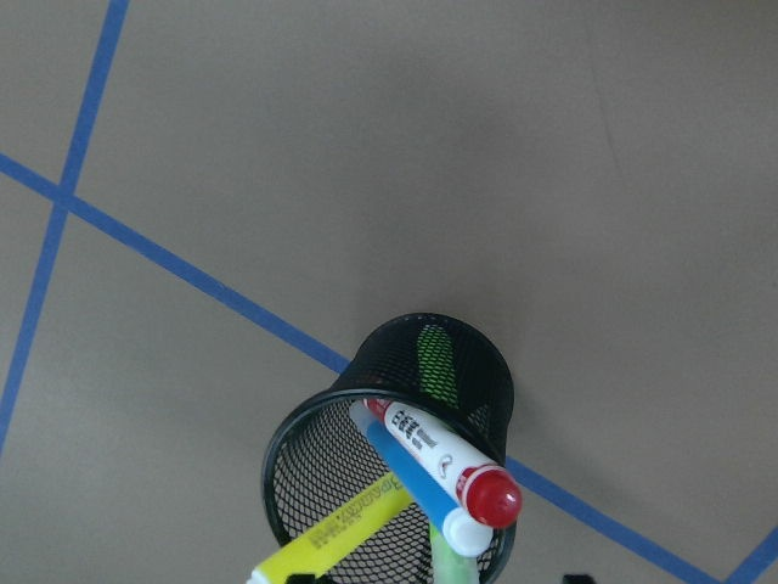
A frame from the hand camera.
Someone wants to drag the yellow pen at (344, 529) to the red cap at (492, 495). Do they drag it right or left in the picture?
Right.
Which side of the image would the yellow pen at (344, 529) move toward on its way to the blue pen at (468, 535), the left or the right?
Right.
